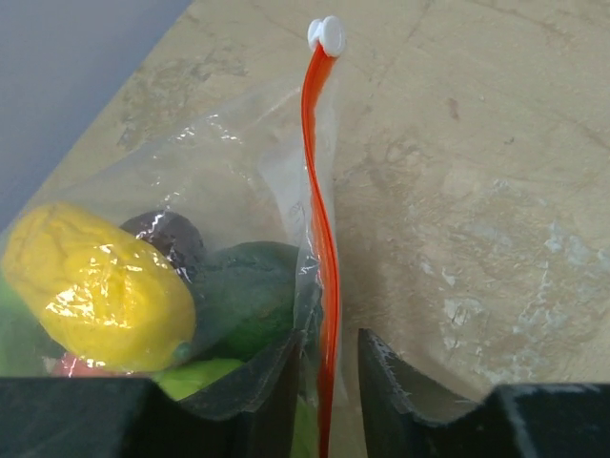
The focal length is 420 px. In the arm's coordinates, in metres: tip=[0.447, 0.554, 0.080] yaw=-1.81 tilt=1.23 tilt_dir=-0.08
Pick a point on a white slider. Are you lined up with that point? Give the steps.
White slider: at (325, 31)
Going straight down, the gripper lands at: (329, 338)
Error right in the image ≈ 0.015 m
Error up in the image ≈ 0.113 m
Image right, in the arm's axes = (cos(yaw), sin(yaw)) = (cos(-1.81), sin(-1.81)) = (-0.237, -0.972)
Image up, in the arm's axes = (-sin(yaw), cos(yaw)) = (0.972, -0.237)
Move = error right × image right + error up × image up = 0.015 × (-0.237, -0.972) + 0.113 × (0.972, -0.237) = (0.106, -0.041) m
New position = tip + move = (0.447, 0.554) + (0.106, -0.041) = (0.553, 0.513) m
Length of the move = √(0.106² + (-0.041)²) = 0.114 m
Lined up (within 0.02 m)? 0.114 ≥ 0.02, so no
